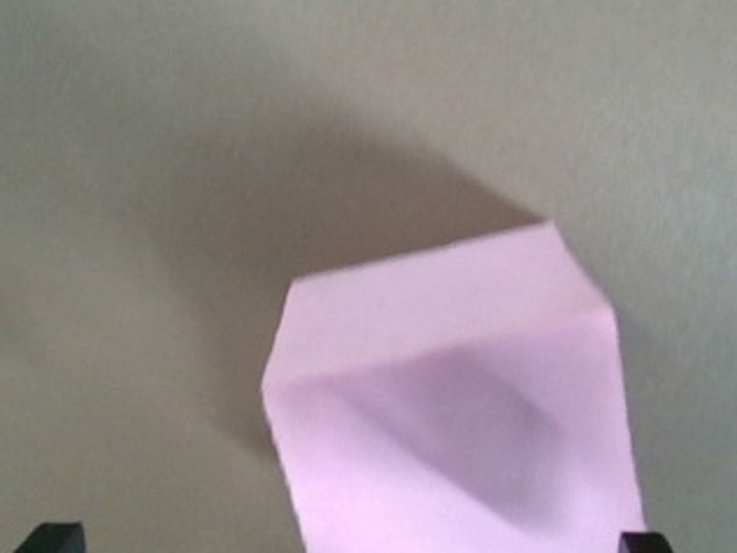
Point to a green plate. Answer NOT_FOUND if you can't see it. NOT_FOUND
Could you estimate how far the spot at pixel (x=259, y=228) is from the camera? Answer in a sentence. Seen from the camera, the spot at pixel (x=259, y=228) lies at a depth of 0.207 meters.
At which pixel can you see a light pink block, and how far away, in metres? Answer NOT_FOUND if you can't see it. (x=452, y=449), 0.156 meters
